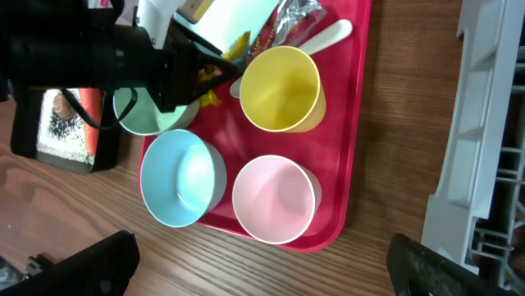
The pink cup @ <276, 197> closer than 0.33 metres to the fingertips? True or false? True.
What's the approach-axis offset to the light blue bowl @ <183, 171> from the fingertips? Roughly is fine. I'd say 26 centimetres.
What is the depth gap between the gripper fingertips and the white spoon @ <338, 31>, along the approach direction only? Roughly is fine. 24 centimetres forward.
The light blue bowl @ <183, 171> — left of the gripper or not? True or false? True.
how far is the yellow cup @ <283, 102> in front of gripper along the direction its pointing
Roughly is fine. Around 23 centimetres forward.
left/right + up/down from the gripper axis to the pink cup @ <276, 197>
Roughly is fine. Move the gripper 2 centimetres right and 11 centimetres down.
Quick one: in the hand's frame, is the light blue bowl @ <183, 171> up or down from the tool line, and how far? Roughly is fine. Shift 12 centimetres down.
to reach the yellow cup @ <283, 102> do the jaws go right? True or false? True.
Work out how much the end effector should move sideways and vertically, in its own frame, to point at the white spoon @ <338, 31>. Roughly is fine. It's 8 centimetres right and 7 centimetres up.
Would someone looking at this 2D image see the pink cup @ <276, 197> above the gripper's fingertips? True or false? True.
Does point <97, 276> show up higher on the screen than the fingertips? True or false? False.
